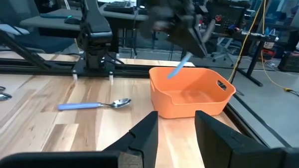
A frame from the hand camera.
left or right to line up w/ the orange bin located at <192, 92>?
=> Right for the orange bin located at <192, 92>.
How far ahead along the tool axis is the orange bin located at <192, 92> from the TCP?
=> 0.372 m from the fingertips.
